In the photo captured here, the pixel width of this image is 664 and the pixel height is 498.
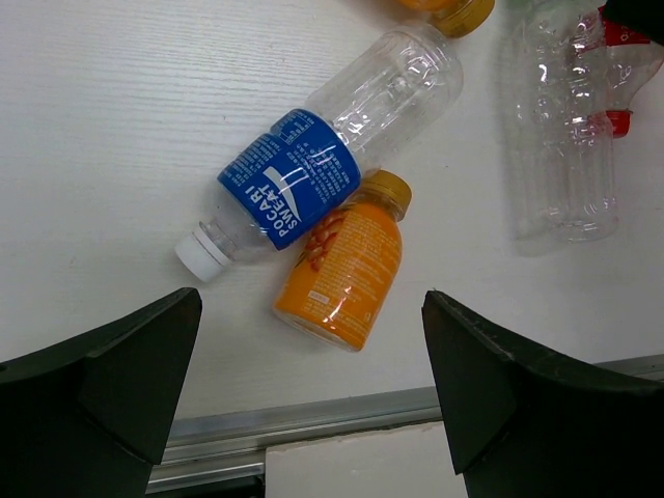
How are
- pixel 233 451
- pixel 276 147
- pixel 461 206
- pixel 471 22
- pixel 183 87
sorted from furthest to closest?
pixel 461 206 → pixel 233 451 → pixel 471 22 → pixel 183 87 → pixel 276 147

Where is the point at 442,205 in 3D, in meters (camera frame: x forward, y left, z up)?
(0.328, -0.095, 0.038)

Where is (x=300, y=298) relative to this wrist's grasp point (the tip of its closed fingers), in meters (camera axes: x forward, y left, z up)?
(0.089, 0.009, -0.010)

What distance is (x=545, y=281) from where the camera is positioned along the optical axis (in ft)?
1.215

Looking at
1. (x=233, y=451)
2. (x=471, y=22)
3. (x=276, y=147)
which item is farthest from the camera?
(x=233, y=451)

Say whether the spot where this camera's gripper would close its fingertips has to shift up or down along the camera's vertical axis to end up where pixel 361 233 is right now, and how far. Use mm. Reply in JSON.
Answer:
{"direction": "up", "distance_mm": 28}

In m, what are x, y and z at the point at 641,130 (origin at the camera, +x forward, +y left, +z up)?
(0.381, -0.301, 0.116)

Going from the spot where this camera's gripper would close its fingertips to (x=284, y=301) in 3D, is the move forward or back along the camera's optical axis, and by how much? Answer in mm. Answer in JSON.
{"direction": "forward", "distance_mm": 95}

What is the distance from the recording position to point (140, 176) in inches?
10.18

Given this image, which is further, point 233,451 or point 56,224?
point 233,451

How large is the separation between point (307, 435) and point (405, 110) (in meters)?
0.250

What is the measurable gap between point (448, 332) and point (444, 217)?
0.225 m

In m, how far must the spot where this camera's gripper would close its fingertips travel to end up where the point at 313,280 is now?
0.090

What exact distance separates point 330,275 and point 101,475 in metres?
0.164

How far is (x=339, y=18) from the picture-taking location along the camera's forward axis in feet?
0.928

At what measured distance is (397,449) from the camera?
1.115 ft

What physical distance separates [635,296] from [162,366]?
465mm

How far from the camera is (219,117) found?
10.56 inches

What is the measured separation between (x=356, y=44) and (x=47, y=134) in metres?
0.209

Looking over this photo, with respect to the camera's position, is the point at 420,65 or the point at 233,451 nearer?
the point at 420,65

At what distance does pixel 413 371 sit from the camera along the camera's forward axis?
1.117ft

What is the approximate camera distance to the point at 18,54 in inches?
9.08

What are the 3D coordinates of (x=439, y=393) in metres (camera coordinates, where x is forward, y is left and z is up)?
(0.130, -0.037, -0.045)

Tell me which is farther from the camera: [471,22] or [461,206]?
[461,206]

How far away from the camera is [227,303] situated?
0.938 feet

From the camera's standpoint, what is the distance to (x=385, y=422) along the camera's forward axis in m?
0.340

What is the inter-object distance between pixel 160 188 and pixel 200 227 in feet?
0.161
